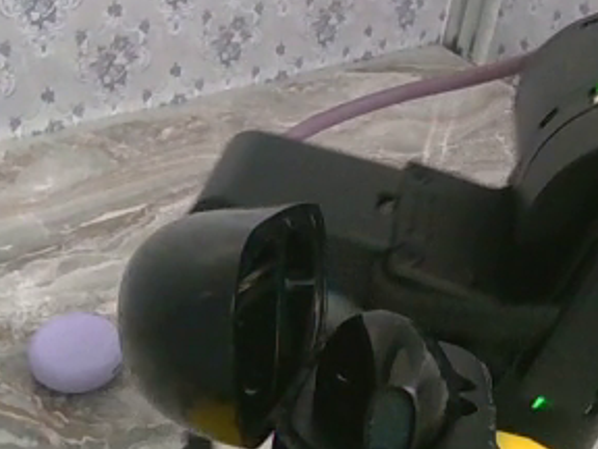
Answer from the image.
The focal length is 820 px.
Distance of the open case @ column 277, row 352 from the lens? 75 mm
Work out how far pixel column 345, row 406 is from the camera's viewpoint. 67 mm
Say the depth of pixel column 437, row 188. 183 mm
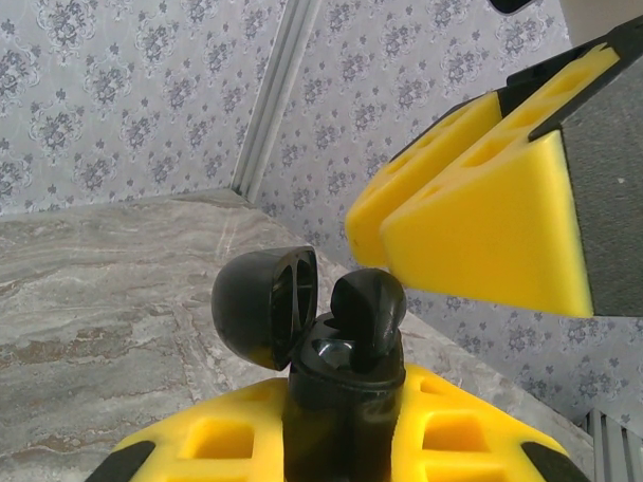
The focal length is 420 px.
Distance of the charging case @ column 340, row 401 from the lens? 62 mm
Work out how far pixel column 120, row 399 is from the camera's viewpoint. 350 mm
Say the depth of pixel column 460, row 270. 70 mm
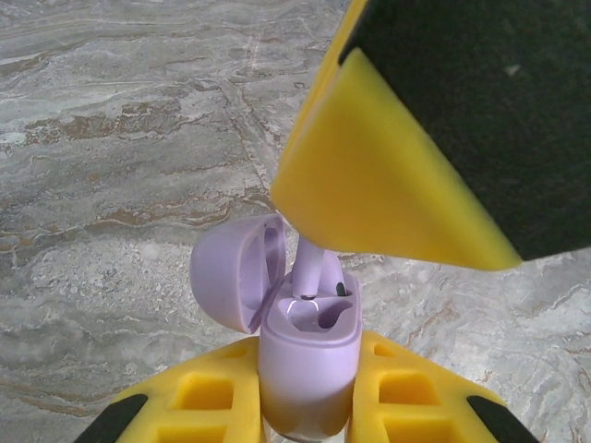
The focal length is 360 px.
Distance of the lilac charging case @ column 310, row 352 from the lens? 61 mm
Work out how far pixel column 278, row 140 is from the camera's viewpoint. 335 mm
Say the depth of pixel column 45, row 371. 181 mm
